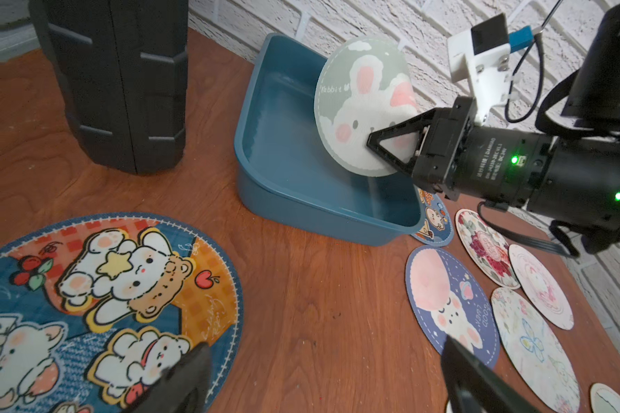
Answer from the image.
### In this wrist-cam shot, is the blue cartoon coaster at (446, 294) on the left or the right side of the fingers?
Right.

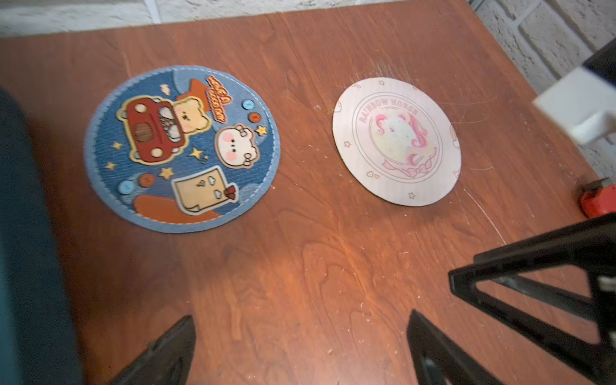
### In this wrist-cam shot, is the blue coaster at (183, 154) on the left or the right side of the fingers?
Left.

